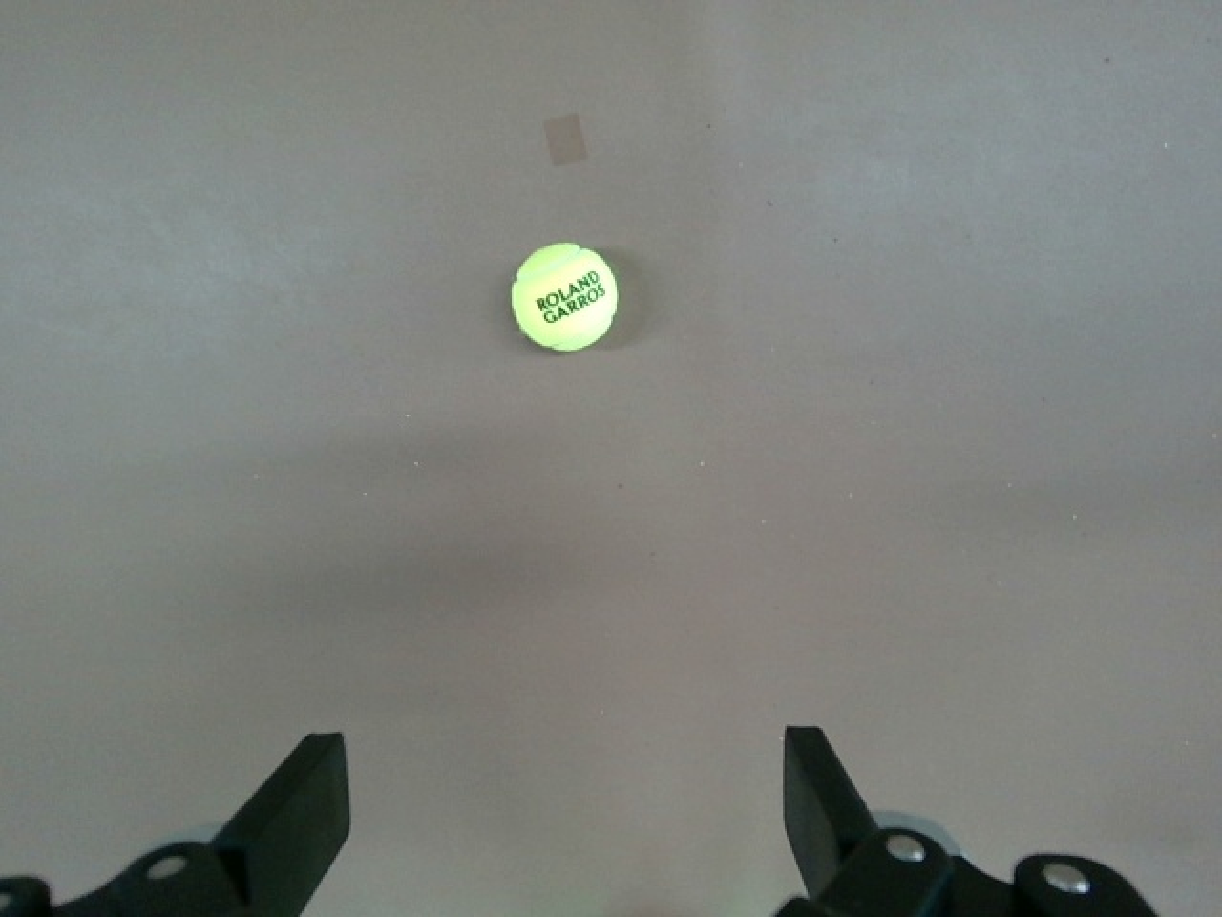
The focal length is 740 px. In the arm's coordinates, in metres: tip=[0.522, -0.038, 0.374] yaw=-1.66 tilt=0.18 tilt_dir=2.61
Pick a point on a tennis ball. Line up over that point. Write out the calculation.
Tennis ball: pixel (566, 295)
Going straight down, the gripper lands at: (643, 422)
Gap right in the image ≈ -0.044 m
Gap up in the image ≈ 0.091 m
Image right, in the arm's axes = (cos(yaw), sin(yaw)) = (cos(-1.66), sin(-1.66)) = (-0.089, -0.996)
Image up, in the arm's axes = (-sin(yaw), cos(yaw)) = (0.996, -0.089)
Move = gap right × image right + gap up × image up = -0.044 × (-0.089, -0.996) + 0.091 × (0.996, -0.089) = (0.095, 0.036) m
Target = tip + move = (0.522, -0.038) + (0.095, 0.036) = (0.617, -0.002) m
Length of the move = √(0.095² + 0.036²) = 0.102 m
Lined up already (within 0.02 m)? 0.102 ≥ 0.02, so no
